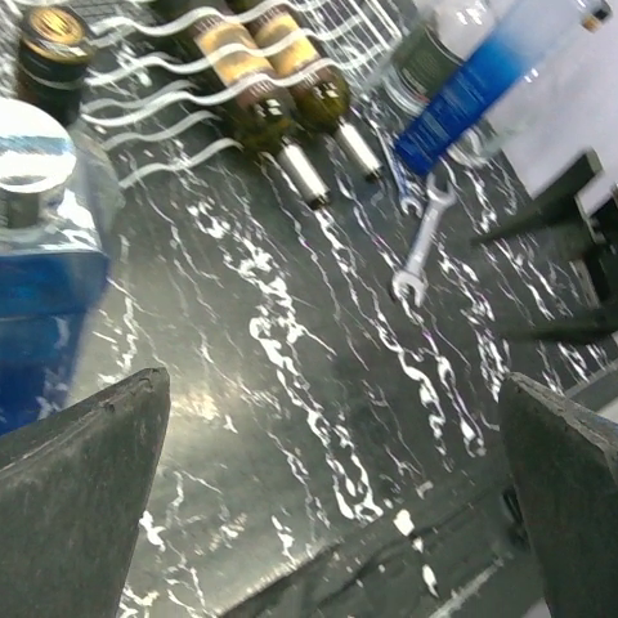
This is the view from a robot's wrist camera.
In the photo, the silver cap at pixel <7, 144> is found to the left of the gripper.
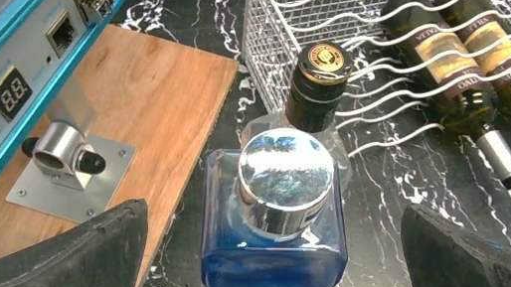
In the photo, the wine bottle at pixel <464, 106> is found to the right of the gripper.
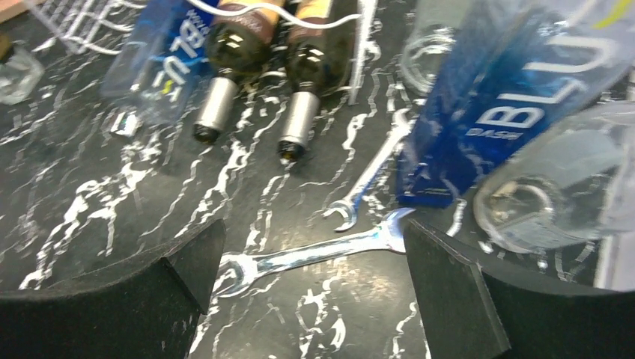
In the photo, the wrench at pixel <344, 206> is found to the right of the gripper.
